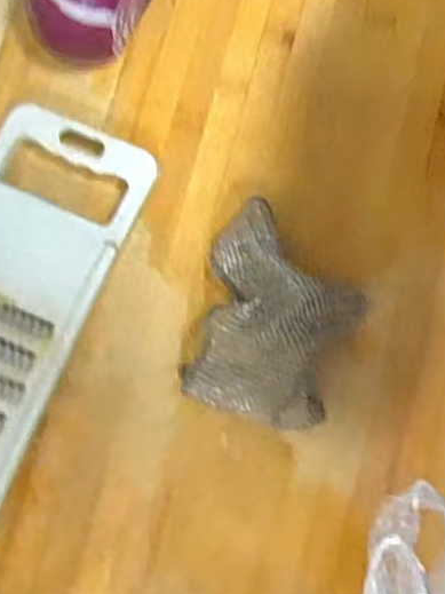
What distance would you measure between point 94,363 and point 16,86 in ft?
0.626

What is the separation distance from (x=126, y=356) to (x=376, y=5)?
0.288 metres

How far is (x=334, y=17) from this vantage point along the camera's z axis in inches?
18.67

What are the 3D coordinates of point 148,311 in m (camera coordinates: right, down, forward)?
(-0.046, 0.007, 0.488)

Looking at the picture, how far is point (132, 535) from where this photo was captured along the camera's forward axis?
0.491 meters

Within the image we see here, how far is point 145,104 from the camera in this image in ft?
1.579

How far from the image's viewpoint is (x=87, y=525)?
0.491 m

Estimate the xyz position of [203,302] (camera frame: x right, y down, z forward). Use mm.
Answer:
(-12, 2, 486)

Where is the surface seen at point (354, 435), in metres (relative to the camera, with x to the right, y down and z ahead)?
(0.083, 0.084, 0.473)

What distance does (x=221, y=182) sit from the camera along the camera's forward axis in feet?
1.583

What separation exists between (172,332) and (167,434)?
0.204ft

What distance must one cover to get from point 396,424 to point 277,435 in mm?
75

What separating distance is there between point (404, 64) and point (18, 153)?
0.862ft

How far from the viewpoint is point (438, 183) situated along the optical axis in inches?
18.51

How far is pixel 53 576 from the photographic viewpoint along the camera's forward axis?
1.607 feet

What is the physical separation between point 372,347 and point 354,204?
92 millimetres

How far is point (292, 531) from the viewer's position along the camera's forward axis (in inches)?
18.97

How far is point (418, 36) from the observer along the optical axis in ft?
1.546
